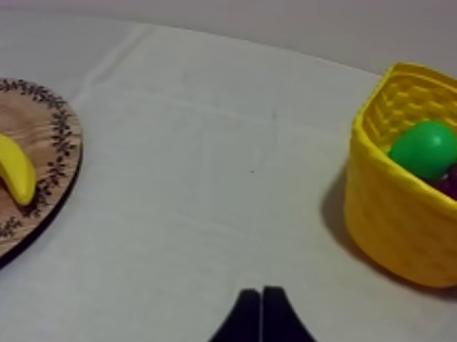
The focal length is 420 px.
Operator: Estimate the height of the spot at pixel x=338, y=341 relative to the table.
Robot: The spot at pixel x=338, y=341 is 0.0 centimetres above the table.
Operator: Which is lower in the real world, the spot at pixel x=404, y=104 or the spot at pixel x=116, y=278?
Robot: The one that's lower is the spot at pixel x=116, y=278.
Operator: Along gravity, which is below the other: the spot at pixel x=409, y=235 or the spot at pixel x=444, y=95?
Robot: The one that's lower is the spot at pixel x=409, y=235.
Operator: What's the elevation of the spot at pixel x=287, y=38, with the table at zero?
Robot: Relative to the table, the height of the spot at pixel x=287, y=38 is 1.8 centimetres.
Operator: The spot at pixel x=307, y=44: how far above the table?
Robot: The spot at pixel x=307, y=44 is 1.7 centimetres above the table.
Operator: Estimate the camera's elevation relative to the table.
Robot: The camera is 26.4 centimetres above the table.
